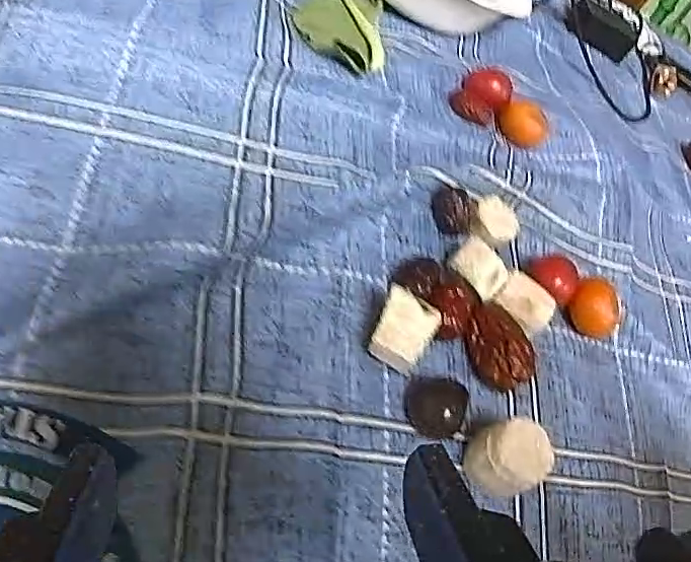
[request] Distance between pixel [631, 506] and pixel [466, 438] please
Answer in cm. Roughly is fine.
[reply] 11 centimeters
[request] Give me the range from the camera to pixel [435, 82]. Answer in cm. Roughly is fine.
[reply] 40 centimeters
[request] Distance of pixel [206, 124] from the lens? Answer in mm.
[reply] 306 millimeters
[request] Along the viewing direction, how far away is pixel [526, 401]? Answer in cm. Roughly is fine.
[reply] 30 centimeters
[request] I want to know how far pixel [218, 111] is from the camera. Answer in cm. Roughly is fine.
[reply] 31 centimeters
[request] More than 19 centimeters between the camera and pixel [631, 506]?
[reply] yes
